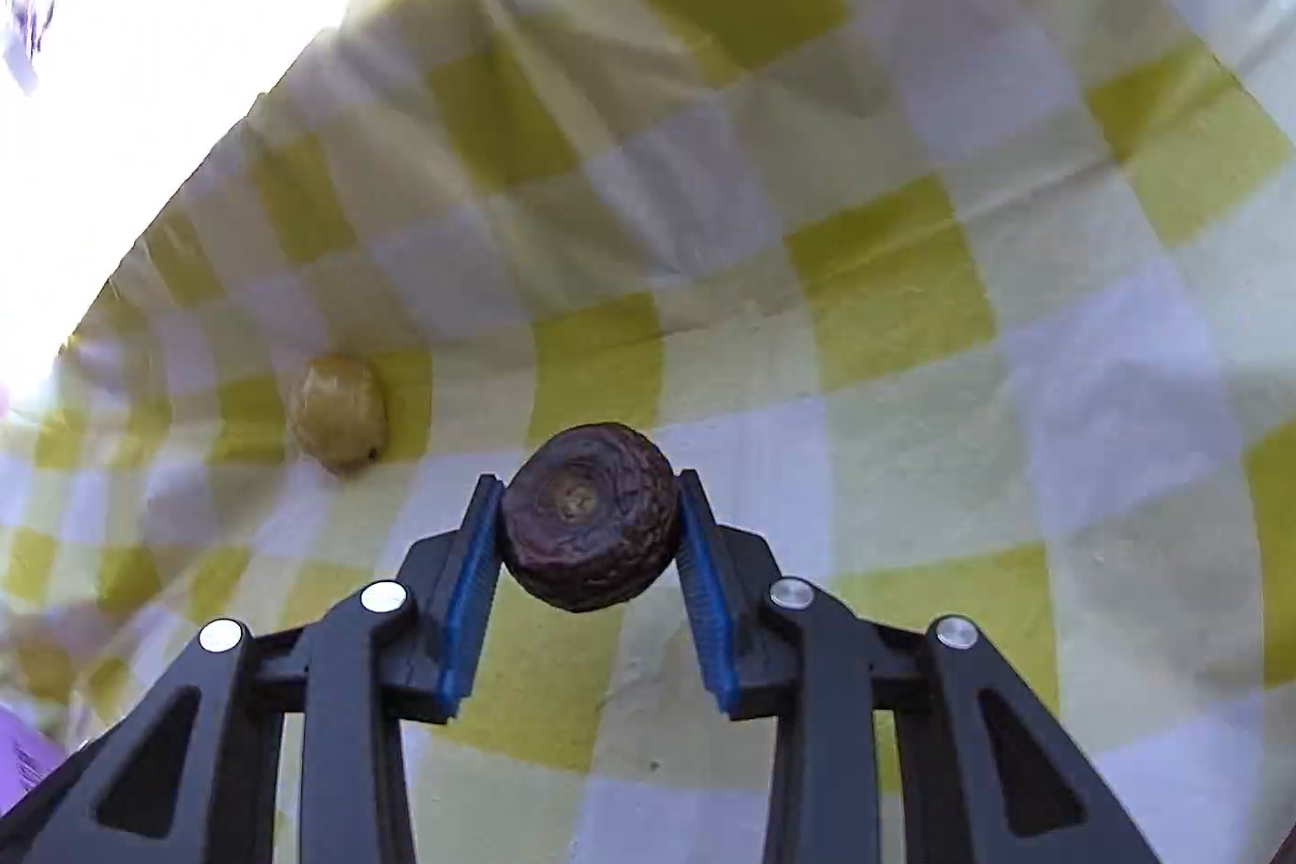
To shift a digital zoom from framing the plastic-wrapped orange-yellow fruit at pixel (x=336, y=416) to framing the dark brown wrinkled fruit at pixel (x=590, y=532), which horizontal direction must the view pan in the image, left or right? Return JSON.
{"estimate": "right"}
If the plastic-wrapped orange-yellow fruit at pixel (x=336, y=416) were nudged slightly leftward in the image, would it get farther sideways from the dark brown wrinkled fruit at pixel (x=590, y=532)? Return JSON.
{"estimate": "yes"}
Suppose the lens is sharp at the distance of the plastic-wrapped orange-yellow fruit at pixel (x=336, y=416). Is the dark brown wrinkled fruit at pixel (x=590, y=532) blurry from being behind the focus or in front of the focus? Return JSON.
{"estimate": "in front of the focus"}
